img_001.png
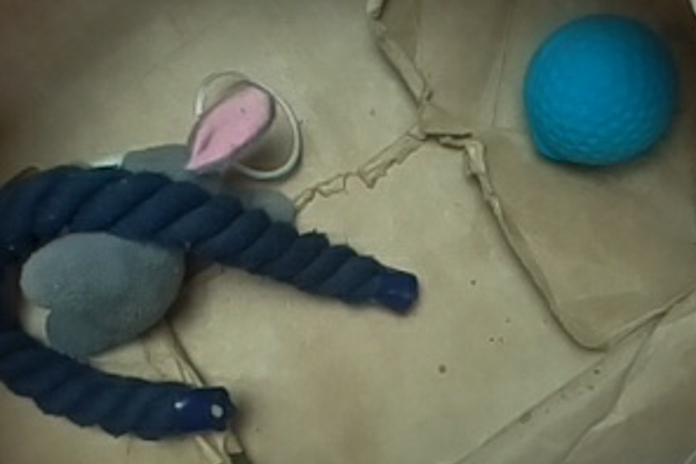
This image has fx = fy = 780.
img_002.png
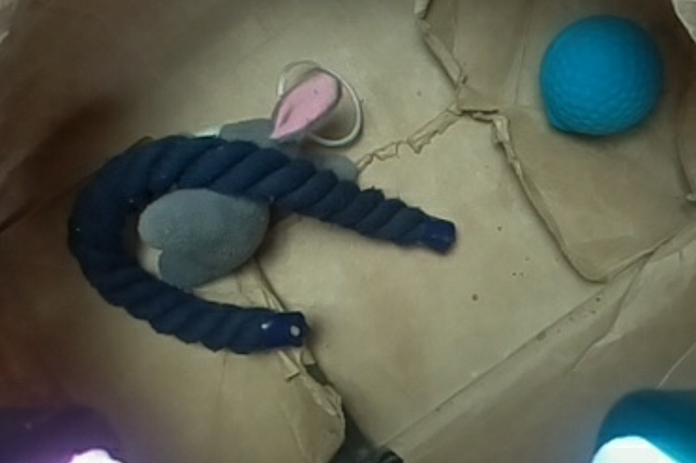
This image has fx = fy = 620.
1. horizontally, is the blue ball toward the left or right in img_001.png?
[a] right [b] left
a
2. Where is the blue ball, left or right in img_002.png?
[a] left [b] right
b
